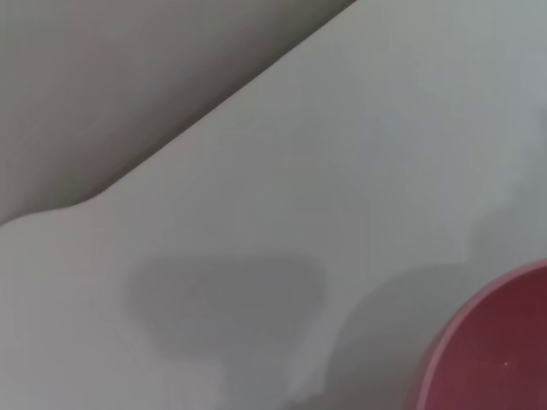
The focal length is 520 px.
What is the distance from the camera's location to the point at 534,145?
304mm

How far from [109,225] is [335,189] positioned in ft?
0.426

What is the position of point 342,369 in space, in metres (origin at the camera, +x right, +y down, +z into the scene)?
(0.033, 0.079, 0.252)

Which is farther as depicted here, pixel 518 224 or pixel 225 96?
pixel 225 96

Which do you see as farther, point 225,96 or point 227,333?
point 225,96

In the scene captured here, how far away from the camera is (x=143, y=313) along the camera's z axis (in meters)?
0.272

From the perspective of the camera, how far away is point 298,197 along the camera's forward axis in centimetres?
29.8

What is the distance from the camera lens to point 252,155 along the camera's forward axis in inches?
12.35

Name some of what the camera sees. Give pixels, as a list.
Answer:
- bowl (497, 344)

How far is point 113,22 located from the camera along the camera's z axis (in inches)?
10.62

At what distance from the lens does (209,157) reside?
1.034 feet

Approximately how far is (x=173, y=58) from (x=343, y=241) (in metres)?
0.149

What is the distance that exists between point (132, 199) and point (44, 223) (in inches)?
2.01

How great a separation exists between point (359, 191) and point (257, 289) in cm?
8.1

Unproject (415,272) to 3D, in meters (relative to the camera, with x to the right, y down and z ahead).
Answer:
(0.073, 0.035, 0.273)

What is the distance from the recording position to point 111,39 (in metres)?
0.275

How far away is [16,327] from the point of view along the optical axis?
273 millimetres
